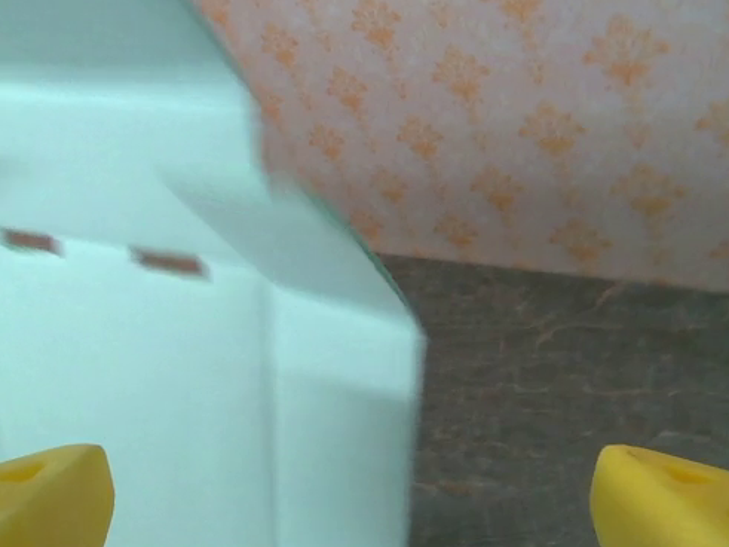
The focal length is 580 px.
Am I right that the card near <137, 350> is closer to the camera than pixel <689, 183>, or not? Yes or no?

Yes

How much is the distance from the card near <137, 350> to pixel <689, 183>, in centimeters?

44.8 centimeters

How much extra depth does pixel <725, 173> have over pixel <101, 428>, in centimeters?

26.5 centimeters

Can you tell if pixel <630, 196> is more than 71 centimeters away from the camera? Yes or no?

No

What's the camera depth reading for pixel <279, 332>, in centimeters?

14.3 centimeters

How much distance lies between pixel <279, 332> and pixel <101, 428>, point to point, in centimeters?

7.2 centimeters

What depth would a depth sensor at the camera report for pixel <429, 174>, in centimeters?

62.6 centimeters

